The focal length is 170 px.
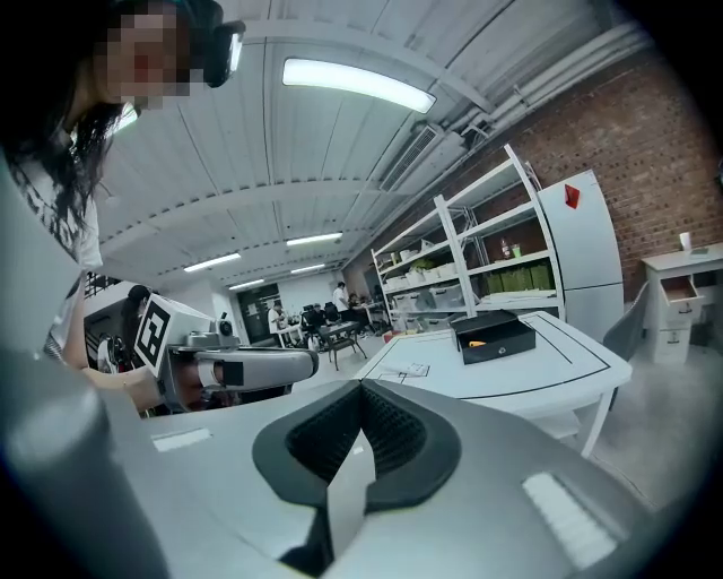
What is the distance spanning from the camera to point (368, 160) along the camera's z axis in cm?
208.9

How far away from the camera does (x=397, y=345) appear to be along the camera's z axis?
2.728 feet

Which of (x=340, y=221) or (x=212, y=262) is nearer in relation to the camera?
(x=212, y=262)

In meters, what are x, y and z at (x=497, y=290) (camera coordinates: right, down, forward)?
(1.606, -0.019, 1.697)

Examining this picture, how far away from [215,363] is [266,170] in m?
2.509

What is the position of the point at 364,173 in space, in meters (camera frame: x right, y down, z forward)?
(0.045, -1.870, 2.380)

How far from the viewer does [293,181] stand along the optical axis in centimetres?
210.5

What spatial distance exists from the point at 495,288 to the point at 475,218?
104.6 centimetres

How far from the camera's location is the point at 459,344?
1.838 feet

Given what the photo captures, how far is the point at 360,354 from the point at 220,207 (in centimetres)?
329.3

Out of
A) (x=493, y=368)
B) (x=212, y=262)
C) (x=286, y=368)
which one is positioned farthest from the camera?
(x=212, y=262)

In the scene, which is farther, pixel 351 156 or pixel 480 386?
pixel 351 156

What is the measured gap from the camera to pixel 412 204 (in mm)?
3090

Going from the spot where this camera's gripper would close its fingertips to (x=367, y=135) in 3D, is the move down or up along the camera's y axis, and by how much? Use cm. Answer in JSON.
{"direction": "up", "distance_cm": 194.5}

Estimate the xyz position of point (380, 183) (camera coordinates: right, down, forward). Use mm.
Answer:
(323, -1871, 2654)

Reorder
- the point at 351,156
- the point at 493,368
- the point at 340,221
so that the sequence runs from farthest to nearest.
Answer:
the point at 340,221, the point at 351,156, the point at 493,368

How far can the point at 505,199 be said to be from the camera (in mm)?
1585

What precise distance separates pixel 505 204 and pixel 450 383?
2379 mm

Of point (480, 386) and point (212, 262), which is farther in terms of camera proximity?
point (212, 262)

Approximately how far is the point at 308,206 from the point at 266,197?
930 millimetres

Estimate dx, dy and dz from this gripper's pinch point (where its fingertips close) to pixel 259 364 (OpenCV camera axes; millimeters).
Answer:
(-78, 8, 16)

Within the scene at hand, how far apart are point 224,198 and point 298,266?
3354 mm

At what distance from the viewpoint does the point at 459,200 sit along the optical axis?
1.712 meters

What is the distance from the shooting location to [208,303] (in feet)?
12.850

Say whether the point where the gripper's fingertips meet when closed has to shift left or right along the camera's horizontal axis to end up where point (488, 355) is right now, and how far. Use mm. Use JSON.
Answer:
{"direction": "right", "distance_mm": 393}

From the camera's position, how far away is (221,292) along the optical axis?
181.18 inches

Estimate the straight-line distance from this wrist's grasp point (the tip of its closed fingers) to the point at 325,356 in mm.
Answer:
3635
